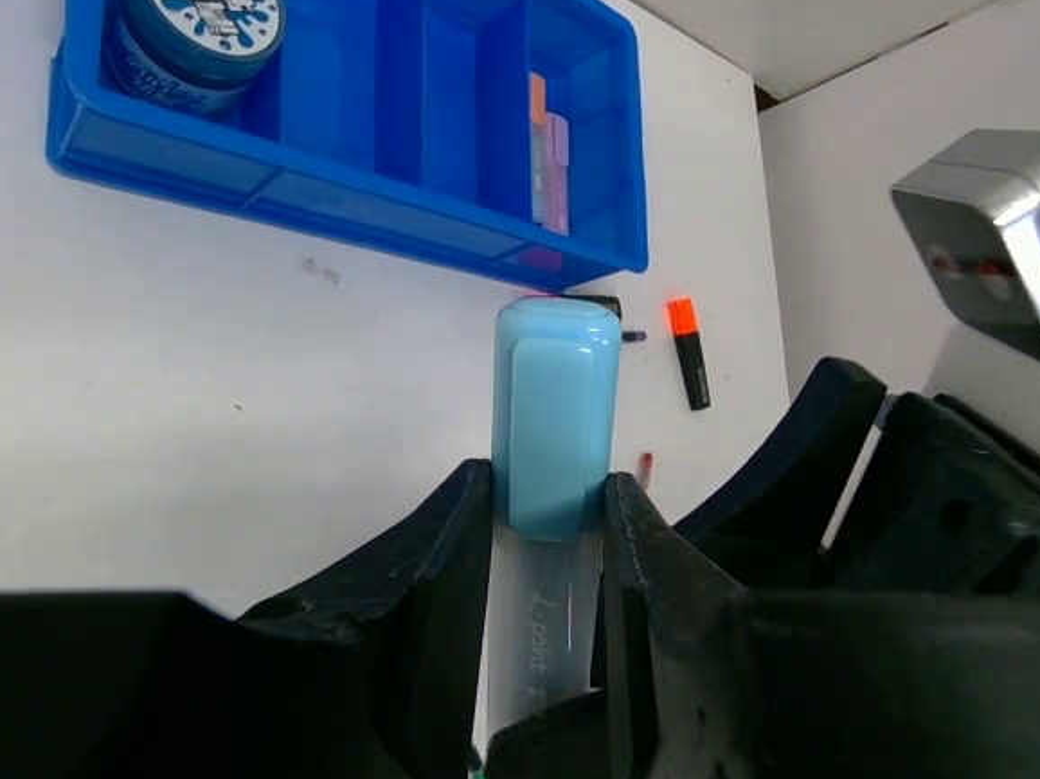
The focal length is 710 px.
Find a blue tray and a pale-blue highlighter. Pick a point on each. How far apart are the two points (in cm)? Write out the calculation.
Blue tray: at (362, 234), depth ≈ 42.8 cm
Pale-blue highlighter: at (555, 416), depth ≈ 13.0 cm
Gap across the image ≈ 16.3 cm
Depth gap = 42.8 - 13.0 = 29.8 cm
Straight-line distance = sqrt(gap across the image^2 + depth gap^2) = sqrt(16.3^2 + 29.8^2) = 34.0 cm
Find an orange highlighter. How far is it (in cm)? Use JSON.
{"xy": [688, 346], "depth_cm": 65.4}
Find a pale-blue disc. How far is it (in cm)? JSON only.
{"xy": [189, 8], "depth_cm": 30.9}
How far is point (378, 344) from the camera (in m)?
0.44
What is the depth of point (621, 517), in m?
0.11
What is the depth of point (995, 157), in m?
0.14
